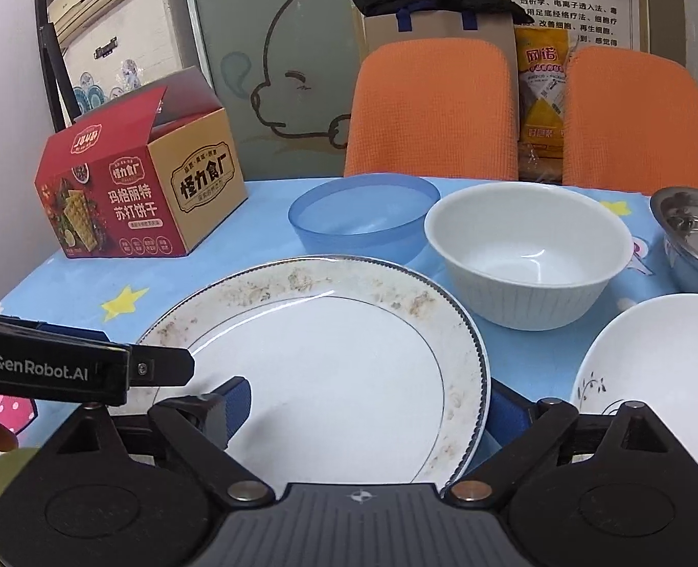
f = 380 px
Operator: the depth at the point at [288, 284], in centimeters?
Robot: 22.3 centimeters
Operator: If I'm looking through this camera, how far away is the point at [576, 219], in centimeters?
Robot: 20.1 centimeters
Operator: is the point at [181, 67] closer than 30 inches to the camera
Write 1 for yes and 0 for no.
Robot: 0
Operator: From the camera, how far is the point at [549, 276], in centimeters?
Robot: 21.4 centimeters
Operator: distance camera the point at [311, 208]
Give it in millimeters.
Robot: 272 millimeters
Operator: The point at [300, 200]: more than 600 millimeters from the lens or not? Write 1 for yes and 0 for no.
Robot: 0
